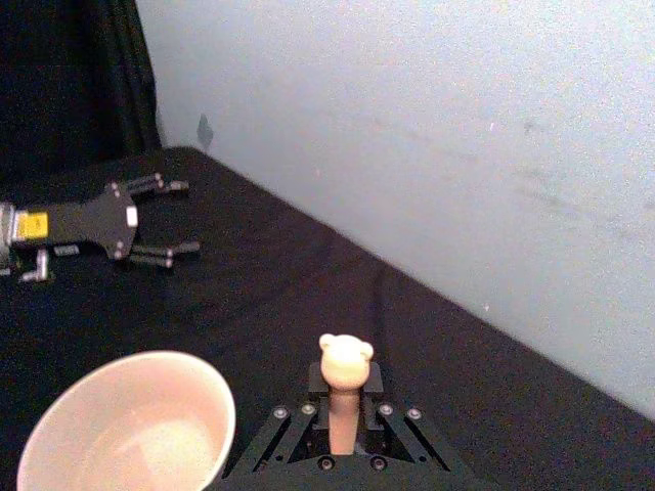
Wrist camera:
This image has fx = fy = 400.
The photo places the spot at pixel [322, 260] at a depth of 54.3 cm.
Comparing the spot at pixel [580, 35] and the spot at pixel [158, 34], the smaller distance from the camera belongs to the spot at pixel [580, 35].
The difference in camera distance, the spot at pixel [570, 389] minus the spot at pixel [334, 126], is -15.2 cm.
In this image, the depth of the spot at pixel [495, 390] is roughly 38.4 cm.
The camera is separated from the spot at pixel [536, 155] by 35.9 cm.
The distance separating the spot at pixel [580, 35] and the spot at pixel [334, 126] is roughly 29.6 cm.
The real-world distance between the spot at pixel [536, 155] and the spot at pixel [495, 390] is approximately 22.2 cm.
